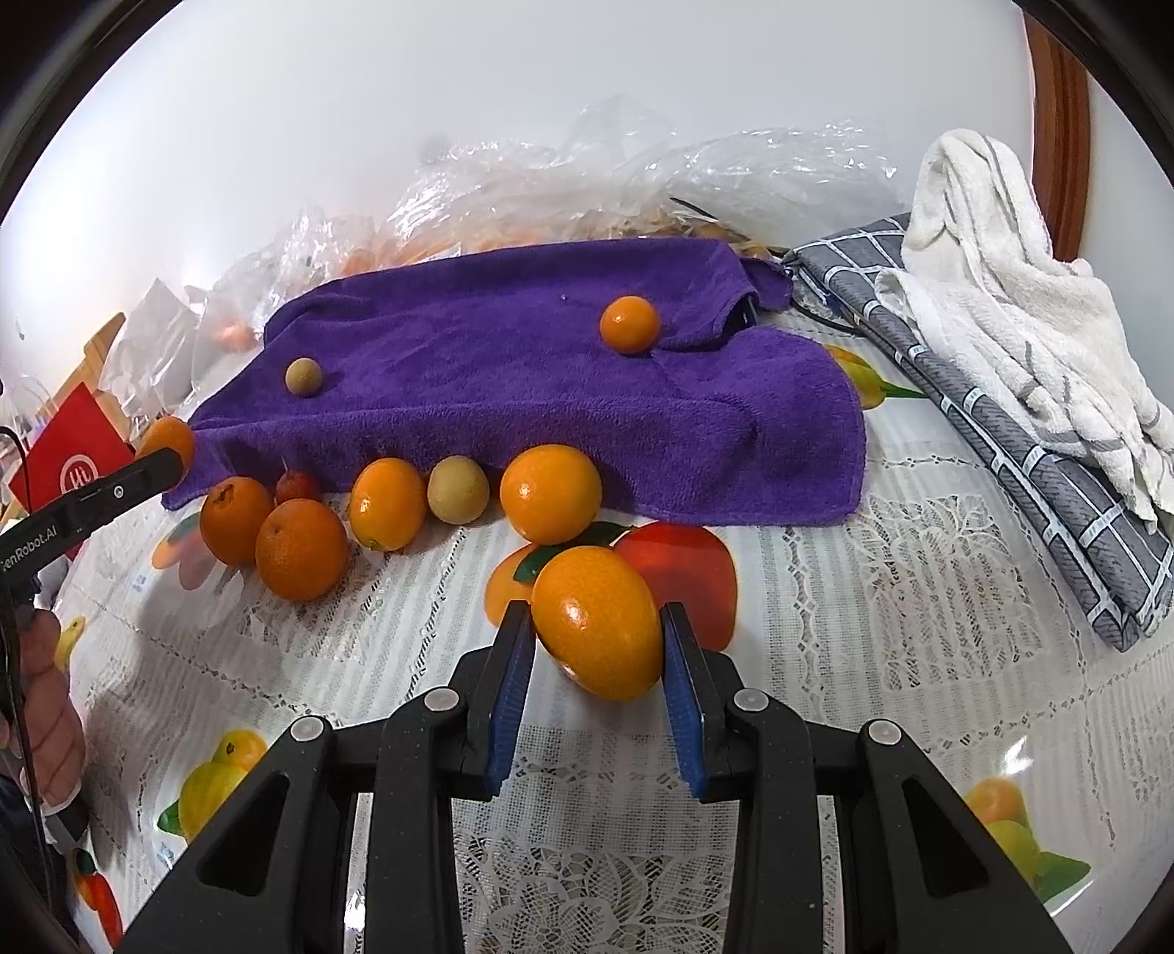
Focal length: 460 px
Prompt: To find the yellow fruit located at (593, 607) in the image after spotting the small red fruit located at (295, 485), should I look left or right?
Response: right

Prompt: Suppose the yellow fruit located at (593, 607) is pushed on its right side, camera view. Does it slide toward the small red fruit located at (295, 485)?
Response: yes

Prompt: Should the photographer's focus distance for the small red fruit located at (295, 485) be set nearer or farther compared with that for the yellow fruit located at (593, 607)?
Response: farther

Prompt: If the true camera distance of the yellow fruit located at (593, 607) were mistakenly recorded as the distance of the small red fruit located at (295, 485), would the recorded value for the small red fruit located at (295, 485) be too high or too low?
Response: too low

